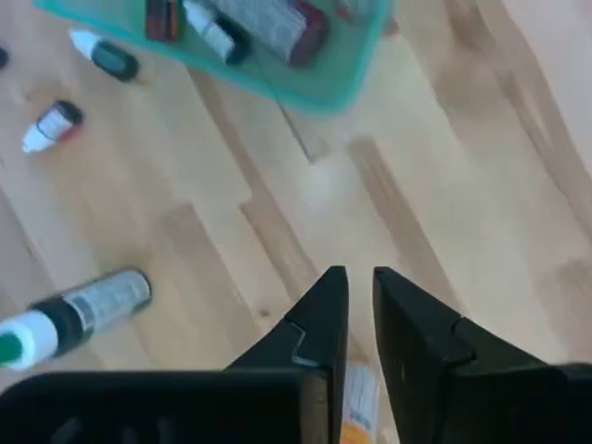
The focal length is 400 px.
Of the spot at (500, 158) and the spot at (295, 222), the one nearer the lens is the spot at (500, 158).
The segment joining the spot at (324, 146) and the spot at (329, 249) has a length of 6.8 cm.
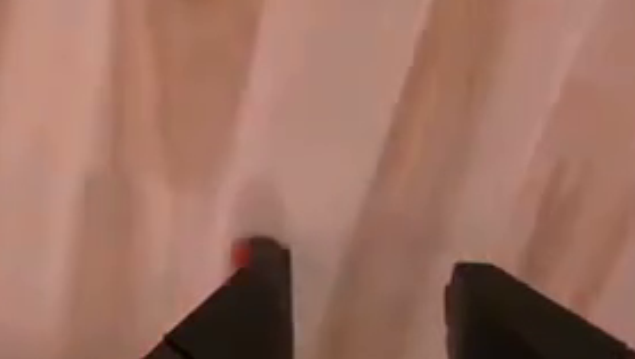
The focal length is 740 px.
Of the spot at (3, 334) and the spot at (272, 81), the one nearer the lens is the spot at (272, 81).
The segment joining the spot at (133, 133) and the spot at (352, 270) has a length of 8.5 cm.
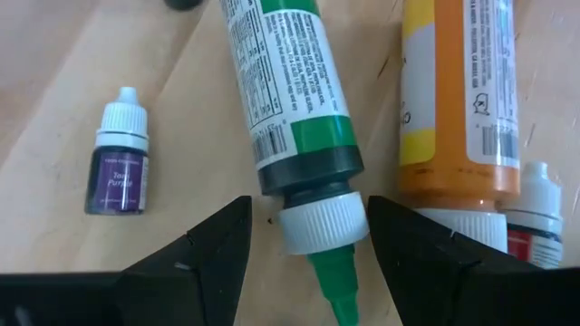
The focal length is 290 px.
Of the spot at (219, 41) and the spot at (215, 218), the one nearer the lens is the spot at (215, 218).
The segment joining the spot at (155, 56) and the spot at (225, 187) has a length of 6.6 cm.
